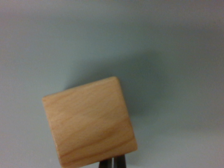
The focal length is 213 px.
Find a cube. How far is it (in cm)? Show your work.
Pixel: (89, 122)
Edge pixels: (52, 134), (127, 112)
Size in the image = √((127 − 52)² + (134 − 112)²) = 78 px
Real size ≈ 4.3 cm
Depth = focal length × real size / size in the image = 213 × 4.3 / 78 = 11.7 cm
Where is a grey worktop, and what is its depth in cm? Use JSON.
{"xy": [168, 42], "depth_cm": 15.9}
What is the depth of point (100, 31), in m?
0.158
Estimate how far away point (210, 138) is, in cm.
16.3
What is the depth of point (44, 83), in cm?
16.0
